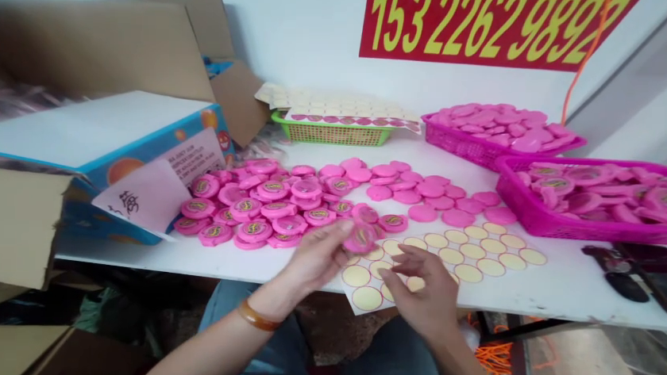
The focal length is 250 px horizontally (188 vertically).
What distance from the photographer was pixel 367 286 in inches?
12.59

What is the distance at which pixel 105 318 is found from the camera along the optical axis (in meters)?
0.711

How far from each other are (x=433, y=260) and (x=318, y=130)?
51.8 cm

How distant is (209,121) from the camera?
46.8 cm

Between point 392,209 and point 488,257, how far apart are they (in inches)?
7.48

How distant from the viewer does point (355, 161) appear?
58.6 centimetres

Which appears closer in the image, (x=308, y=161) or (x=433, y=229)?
(x=433, y=229)

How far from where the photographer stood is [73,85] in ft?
1.649

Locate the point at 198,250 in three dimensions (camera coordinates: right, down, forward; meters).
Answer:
(-0.204, 0.127, 0.356)

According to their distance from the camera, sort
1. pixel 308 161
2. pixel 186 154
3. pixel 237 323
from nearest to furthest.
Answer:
pixel 237 323 < pixel 186 154 < pixel 308 161

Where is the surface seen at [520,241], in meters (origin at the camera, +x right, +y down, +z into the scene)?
(0.322, 0.124, 0.420)

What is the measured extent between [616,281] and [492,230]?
0.181 meters

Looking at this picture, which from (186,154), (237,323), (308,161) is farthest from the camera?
(308,161)

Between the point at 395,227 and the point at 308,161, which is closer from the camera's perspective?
the point at 395,227

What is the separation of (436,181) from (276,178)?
336 mm

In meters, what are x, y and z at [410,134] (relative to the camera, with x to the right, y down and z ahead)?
(0.232, -0.203, 0.810)

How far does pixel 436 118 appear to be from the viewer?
0.700 m

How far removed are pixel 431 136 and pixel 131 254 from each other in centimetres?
75.9

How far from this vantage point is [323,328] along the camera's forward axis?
32.86 inches

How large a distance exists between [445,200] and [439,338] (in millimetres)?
332

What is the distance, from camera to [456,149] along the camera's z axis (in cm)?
69.6

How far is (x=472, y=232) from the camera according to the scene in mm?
436

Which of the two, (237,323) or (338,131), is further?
(338,131)
